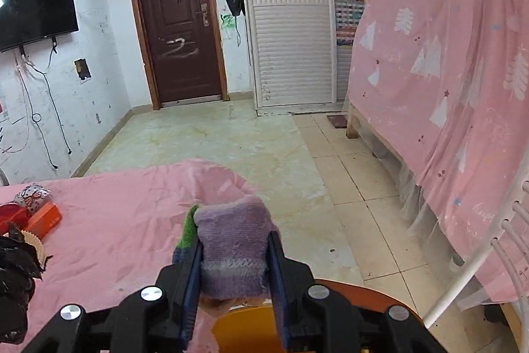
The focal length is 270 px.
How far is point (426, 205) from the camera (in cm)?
96.2
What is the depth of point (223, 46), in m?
2.663
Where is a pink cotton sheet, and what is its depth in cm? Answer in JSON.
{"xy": [119, 230], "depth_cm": 27.7}
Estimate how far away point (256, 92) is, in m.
2.387
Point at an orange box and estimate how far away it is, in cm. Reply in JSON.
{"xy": [48, 217], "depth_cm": 29.3}
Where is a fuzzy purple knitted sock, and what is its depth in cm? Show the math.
Location: (233, 232)
Endpoints: (203, 251), (267, 244)
Size in pixels = √((267 - 203)² + (251 - 244)²) = 64 px
Actual size ≈ 2.5 cm
Distance from the camera = focal length × actual size / size in pixels = 270 × 2.5 / 64 = 10.5 cm
